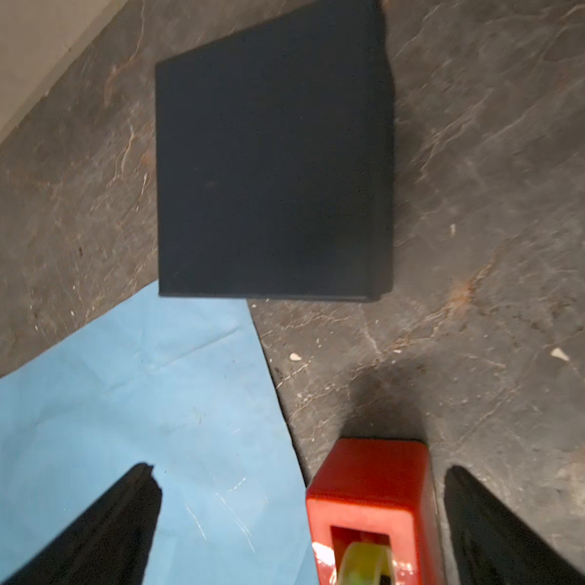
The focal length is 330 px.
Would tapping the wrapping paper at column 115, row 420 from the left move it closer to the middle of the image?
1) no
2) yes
2
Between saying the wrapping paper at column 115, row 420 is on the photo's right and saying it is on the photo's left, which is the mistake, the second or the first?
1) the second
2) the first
2
